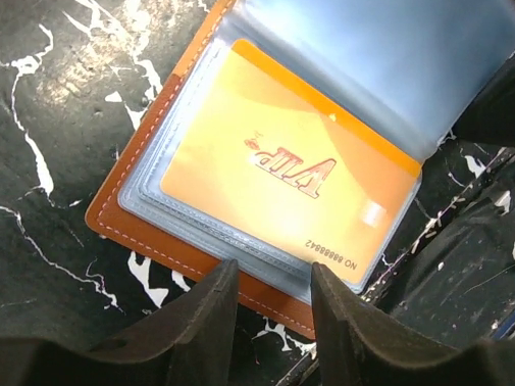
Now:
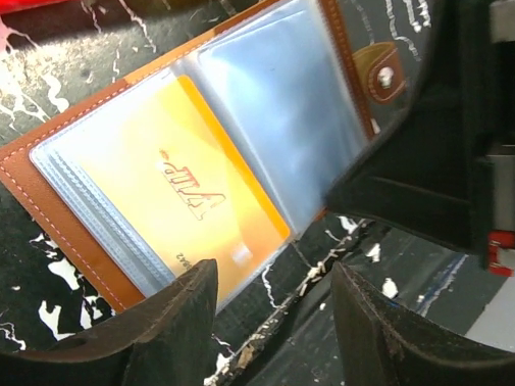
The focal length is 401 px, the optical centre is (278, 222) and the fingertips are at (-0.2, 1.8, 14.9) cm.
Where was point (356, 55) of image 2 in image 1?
out of view
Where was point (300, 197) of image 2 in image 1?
[428, 127]
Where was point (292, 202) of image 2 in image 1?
[418, 135]
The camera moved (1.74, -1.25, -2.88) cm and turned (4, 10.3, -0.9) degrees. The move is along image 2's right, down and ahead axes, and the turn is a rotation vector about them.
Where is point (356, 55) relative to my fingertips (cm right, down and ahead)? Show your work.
Match in image 1: out of view, so can't triangulate
Estimated depth: about 20.4 cm
Right of the camera = (x - centre x) * depth / focal length = (356 - 278) * 20.4 / 401 = 4.0 cm
Down from the camera = (y - centre y) * depth / focal length = (55 - 222) * 20.4 / 401 = -8.5 cm
From the fingertips = (right, down, depth) - fingertips = (4.0, -8.5, 20.4) - (-0.2, 1.8, 14.9) = (4.2, -10.3, 5.5) cm
Would the fingertips close on that exact spot? no
